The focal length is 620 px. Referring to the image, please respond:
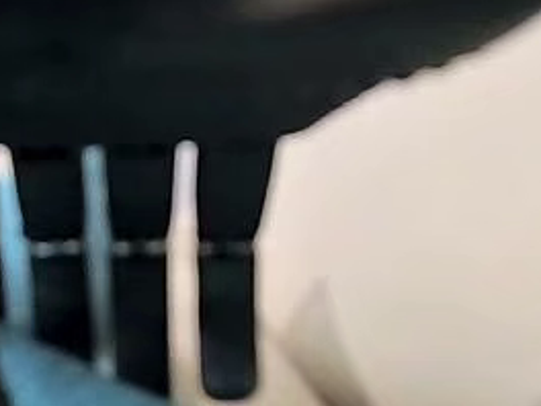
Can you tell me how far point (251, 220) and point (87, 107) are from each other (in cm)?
6.7

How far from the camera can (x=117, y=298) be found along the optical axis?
119 millimetres

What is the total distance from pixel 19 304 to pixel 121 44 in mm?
76

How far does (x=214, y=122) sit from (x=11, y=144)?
0.077ft

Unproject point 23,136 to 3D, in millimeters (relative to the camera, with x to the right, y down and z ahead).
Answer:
(-27, -8, 66)

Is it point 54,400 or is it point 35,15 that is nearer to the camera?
point 35,15

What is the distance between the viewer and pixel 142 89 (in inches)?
2.47

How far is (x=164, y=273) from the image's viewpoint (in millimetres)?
122

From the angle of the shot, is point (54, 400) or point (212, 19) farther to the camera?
point (54, 400)

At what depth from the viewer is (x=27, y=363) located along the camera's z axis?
99mm

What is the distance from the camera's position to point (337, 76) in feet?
0.216

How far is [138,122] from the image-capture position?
0.223ft

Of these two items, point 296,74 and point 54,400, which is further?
point 54,400

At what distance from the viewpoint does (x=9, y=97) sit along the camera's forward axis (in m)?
0.060

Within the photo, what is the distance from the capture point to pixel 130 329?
0.120 m

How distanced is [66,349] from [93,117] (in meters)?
0.068

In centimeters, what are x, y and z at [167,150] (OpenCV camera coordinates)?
(-1.8, -0.9, 10.7)

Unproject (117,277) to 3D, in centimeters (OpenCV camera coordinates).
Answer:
(-3.0, 1.5, 11.8)

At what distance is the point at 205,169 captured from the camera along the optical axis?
0.369ft
